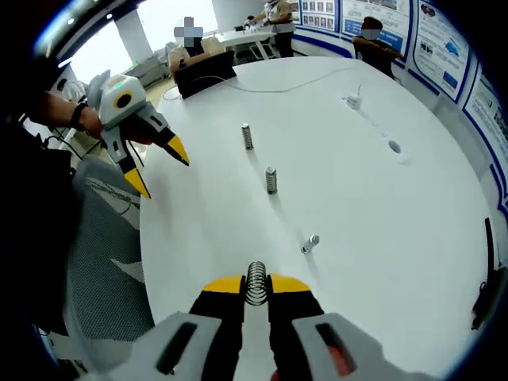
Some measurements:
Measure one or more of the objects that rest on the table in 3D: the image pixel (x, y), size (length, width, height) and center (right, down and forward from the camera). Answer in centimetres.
silver metal bolt: [313, 240]; [1.3, 1.2, 5.8]; [6.9, 6.9, 19.3] cm
silver metal bolt: [271, 172]; [1.6, 1.1, 5.6]; [2.6, -1.2, 24.7] cm
silver metal bolt: [246, 131]; [1.5, 1.2, 5.5]; [-1.1, -9.5, 30.1] cm

